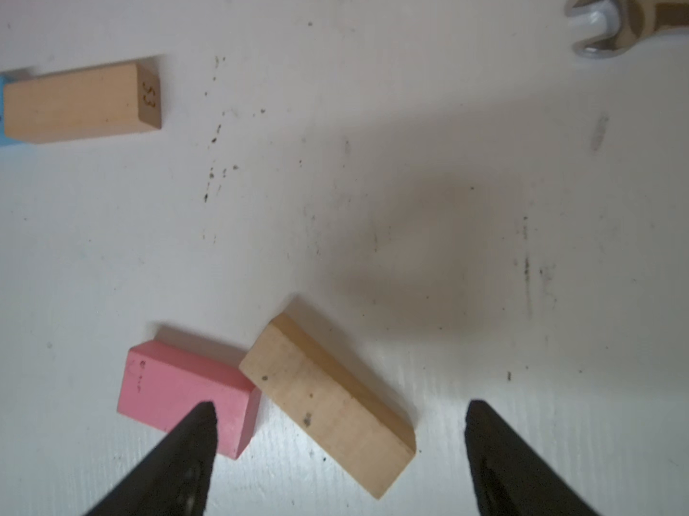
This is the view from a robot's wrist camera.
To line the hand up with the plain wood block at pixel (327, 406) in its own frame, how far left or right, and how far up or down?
left: 0.4 cm; down: 2.8 cm
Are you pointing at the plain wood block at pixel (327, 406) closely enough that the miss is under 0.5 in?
no
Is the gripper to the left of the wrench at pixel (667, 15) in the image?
yes
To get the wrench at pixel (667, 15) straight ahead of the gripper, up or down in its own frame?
up
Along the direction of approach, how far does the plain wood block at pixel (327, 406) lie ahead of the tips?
2.8 cm
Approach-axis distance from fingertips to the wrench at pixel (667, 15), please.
8.6 cm
